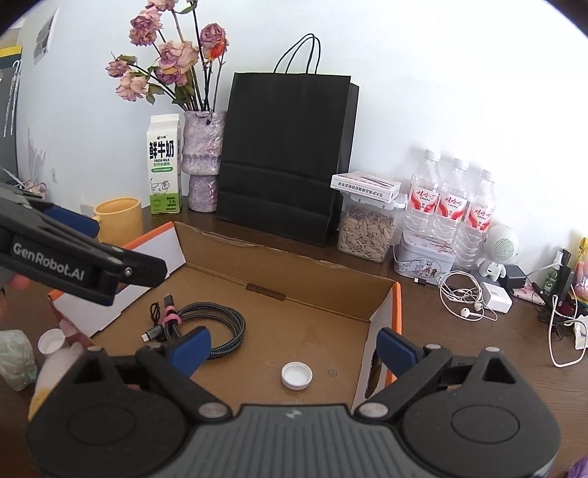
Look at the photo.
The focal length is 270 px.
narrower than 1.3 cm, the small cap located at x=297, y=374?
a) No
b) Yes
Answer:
a
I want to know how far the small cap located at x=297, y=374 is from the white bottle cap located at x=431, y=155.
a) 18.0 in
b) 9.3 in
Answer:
a
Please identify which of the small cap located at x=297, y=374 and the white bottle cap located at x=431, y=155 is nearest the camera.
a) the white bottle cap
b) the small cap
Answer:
b
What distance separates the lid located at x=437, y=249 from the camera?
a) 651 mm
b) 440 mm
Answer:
b
